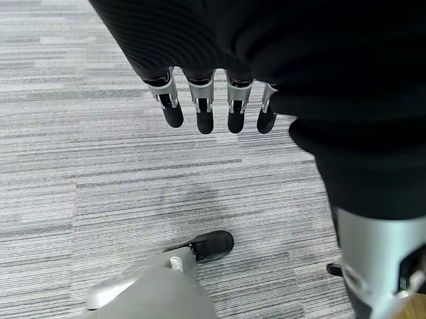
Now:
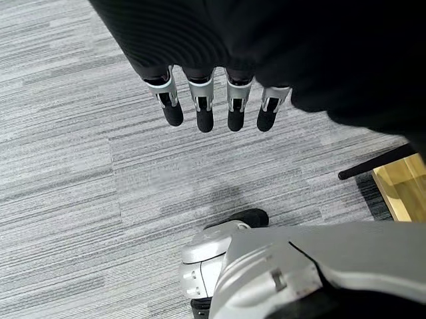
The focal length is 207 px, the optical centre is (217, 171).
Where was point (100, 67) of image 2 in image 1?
[86, 99]
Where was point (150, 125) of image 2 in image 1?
[129, 176]
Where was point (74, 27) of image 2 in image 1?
[66, 49]
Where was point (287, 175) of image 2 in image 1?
[273, 259]
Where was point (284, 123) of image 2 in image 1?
[277, 198]
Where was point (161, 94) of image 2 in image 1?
on the gripper
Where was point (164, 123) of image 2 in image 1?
[146, 177]
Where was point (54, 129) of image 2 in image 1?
[13, 164]
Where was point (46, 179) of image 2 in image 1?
out of view
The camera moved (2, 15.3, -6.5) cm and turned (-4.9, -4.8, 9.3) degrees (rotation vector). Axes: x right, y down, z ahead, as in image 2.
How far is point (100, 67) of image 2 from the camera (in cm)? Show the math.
In image 1: (86, 99)
Lens distortion: small
With the camera's turn undone = (86, 99) rotated by (4.9, 4.8, -9.3) degrees = (95, 103)
Shift in y = 103 - 67 = 36 px
Pixels from centre = 103 - 171 = -68 px
Depth = (focal length × move down - pixels from centre × move ahead) / shift = (207 × 15.3 - (-68) × (-6.5)) / 36 = (3167.1 - 442) / 36 = 2725.1 / 36 = 75.7 cm
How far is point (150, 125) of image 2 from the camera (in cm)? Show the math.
In image 1: (129, 176)
Lens distortion: small
With the camera's turn undone = (129, 176) rotated by (4.9, 4.8, -9.3) degrees = (149, 171)
Shift in y = 171 - 125 = 46 px
Pixels from centre = 171 - 171 = 0 px
Depth = (focal length × move down - pixels from centre × move ahead) / shift = (207 × 15.3 - 0 × (-6.5)) / 46 = (3167.1 - 0) / 46 = 3167.1 / 46 = 68.8 cm
